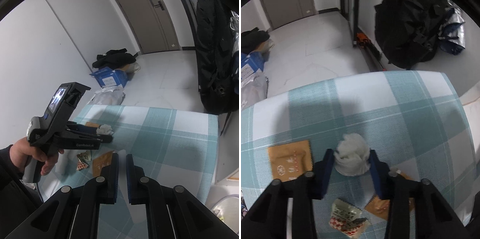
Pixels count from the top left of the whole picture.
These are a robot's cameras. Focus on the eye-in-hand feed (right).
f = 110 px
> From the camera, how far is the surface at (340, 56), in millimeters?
751 mm or so.
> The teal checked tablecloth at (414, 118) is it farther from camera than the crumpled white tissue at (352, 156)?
yes
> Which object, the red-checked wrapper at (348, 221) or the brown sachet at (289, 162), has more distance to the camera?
Probably the brown sachet.
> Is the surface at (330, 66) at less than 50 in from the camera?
yes
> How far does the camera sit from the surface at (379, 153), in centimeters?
12.7 cm from the camera.
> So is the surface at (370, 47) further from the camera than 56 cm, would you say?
yes
